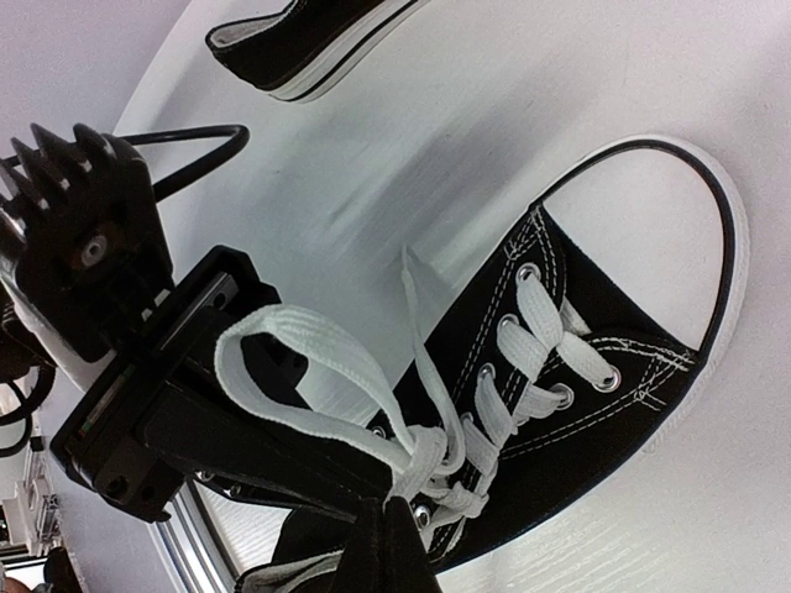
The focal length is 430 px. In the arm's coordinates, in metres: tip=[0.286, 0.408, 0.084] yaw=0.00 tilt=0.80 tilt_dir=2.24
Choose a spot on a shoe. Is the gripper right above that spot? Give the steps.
Shoe: at (586, 336)
Spot straight below the gripper: (448, 478)
Offset right in the image ~ 0.039 m
Offset up in the image ~ 0.042 m
Image right, in the arm's axes = (cos(yaw), sin(yaw)) = (cos(0.00), sin(0.00)) = (1.000, 0.000)
Image up, in the arm's axes = (-sin(yaw), cos(yaw)) = (0.000, 1.000)
Move = offset right * image right + offset up * image up = 0.039 * (1.000, 0.000) + 0.042 * (0.000, 1.000) = (0.039, 0.042) m
Goal = tip + move = (0.286, 0.408) + (0.039, 0.042) = (0.325, 0.450) m
Length of the move = sqrt(0.039**2 + 0.042**2) = 0.057 m
Lined up (within 0.02 m)? 0.057 >= 0.02, so no
